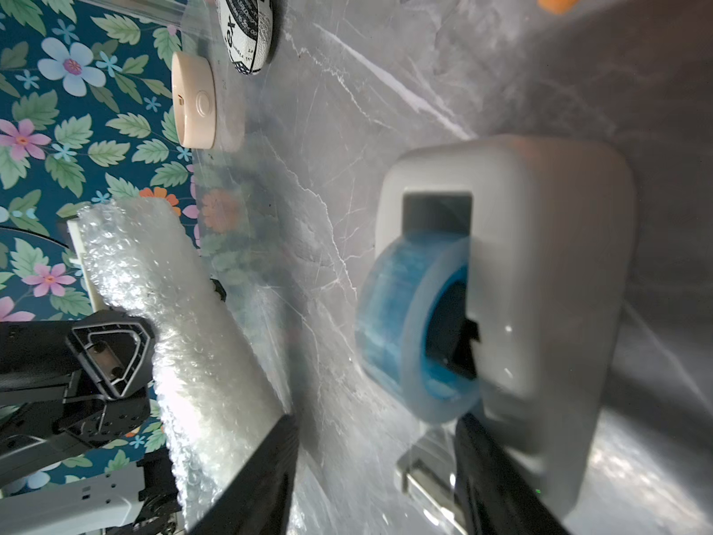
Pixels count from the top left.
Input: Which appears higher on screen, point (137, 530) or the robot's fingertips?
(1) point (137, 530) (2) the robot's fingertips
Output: 2
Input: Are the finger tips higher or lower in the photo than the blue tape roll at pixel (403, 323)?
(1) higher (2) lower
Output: 2
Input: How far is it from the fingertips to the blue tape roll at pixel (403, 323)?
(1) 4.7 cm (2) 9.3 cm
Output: 1
